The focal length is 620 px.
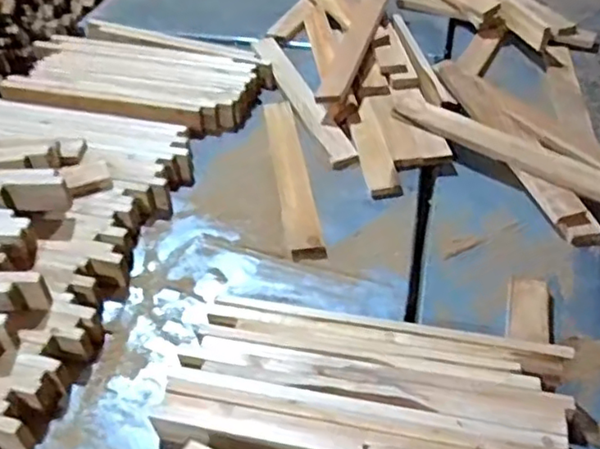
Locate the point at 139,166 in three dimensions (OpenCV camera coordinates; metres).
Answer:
(-0.297, -0.107, 1.150)

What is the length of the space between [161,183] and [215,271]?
0.685ft

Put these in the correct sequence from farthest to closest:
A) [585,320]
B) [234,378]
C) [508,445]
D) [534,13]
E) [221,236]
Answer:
[534,13] > [221,236] > [585,320] > [234,378] > [508,445]

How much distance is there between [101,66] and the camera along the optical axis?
1.373 m

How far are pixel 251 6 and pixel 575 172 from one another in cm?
101.6

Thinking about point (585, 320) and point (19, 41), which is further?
point (19, 41)

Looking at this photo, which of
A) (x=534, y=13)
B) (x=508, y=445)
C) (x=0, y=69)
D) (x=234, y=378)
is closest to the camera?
(x=508, y=445)

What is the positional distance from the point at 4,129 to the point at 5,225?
32.2 cm

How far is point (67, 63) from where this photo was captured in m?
1.388

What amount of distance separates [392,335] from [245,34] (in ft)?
3.465

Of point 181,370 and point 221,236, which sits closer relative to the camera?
point 181,370

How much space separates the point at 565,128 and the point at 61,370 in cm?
103.2

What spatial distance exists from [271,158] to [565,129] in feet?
1.947

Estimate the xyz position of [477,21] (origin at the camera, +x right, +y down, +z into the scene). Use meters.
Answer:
(0.446, -0.510, 1.559)

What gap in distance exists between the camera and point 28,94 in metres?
1.302

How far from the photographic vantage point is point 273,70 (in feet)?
4.731

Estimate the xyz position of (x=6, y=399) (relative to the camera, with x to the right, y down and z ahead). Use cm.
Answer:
(-38.3, 22.8, 80.9)

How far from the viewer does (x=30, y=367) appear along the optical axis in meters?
0.835

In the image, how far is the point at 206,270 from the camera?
1.032m

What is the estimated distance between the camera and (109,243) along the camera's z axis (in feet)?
3.327

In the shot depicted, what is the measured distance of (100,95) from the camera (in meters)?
1.314

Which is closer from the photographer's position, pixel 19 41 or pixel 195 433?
pixel 195 433

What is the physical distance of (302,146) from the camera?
123.2cm
